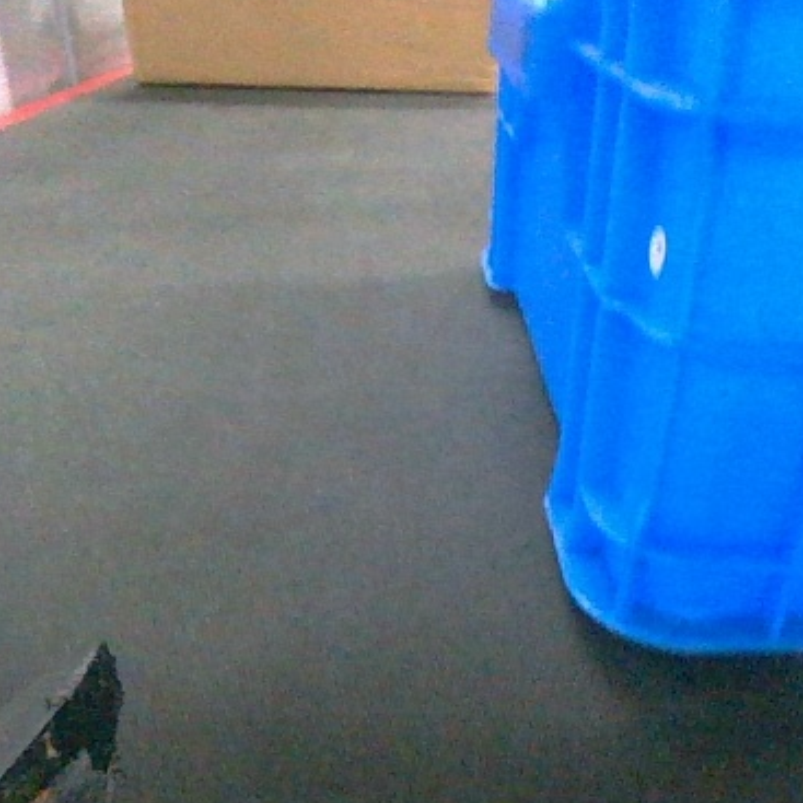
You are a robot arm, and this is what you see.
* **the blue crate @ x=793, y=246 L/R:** right
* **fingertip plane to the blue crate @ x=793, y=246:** 0.106m
